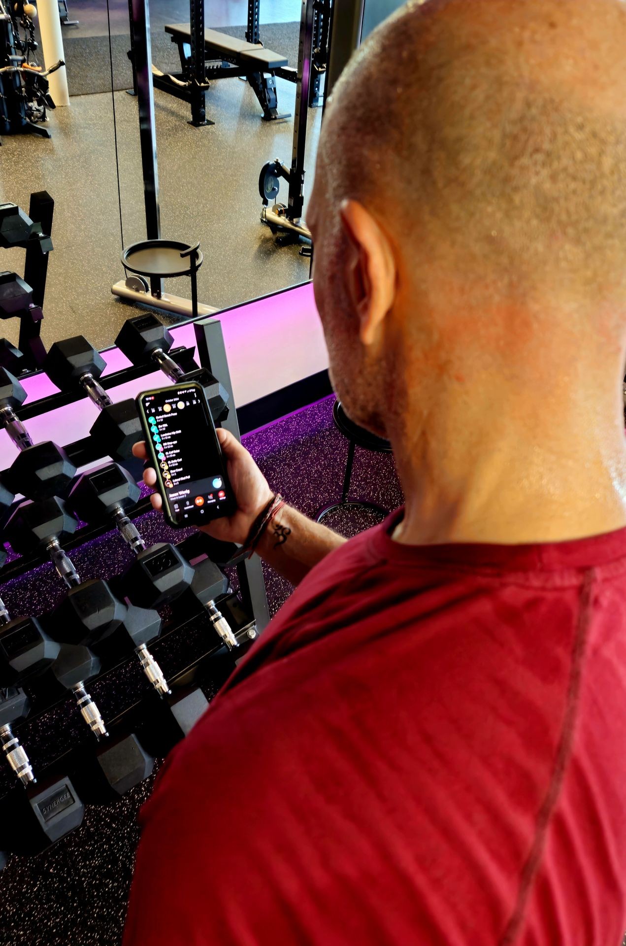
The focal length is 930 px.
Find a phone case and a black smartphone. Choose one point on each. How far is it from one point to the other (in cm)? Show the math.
Phone case: pixel (156, 461), depth ~ 97.1 cm
Black smartphone: pixel (186, 455), depth ~ 97.6 cm
Offset across the image ~ 3.2 cm
Depth offset = 97.6 - 97.1 = 0.5 cm
Distance = sqrt(offset across the image**2 + depth offset**2) = sqrt(3.2**2 + 0.5**2) = 3.2 cm
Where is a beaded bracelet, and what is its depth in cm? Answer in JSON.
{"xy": [262, 523], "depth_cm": 97.1}
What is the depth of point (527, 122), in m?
0.553
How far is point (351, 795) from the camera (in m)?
0.528
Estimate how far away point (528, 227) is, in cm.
55.8
